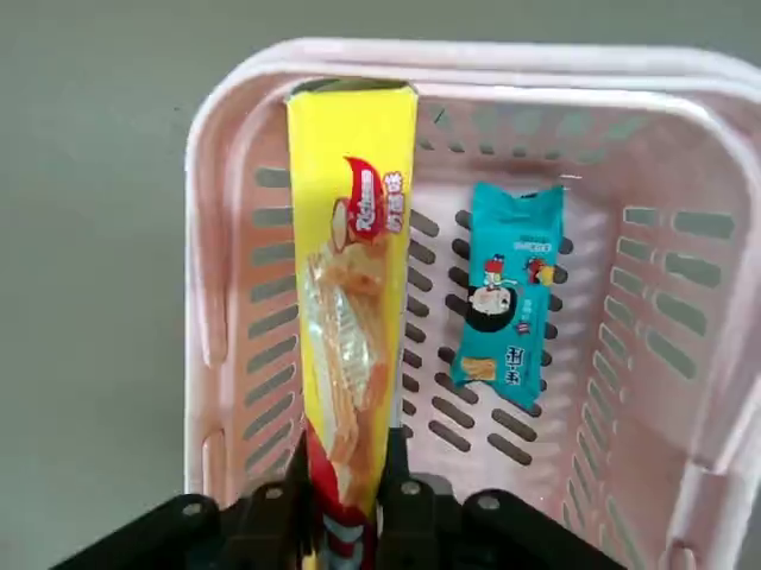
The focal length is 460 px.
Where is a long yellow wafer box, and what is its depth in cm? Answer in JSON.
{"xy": [350, 135], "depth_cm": 11.3}
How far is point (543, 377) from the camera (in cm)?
29.7
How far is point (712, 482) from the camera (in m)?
0.14
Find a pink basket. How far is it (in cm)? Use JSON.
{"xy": [635, 450], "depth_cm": 19.5}
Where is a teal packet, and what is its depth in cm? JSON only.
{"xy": [516, 230], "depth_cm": 25.4}
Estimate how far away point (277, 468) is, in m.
0.25
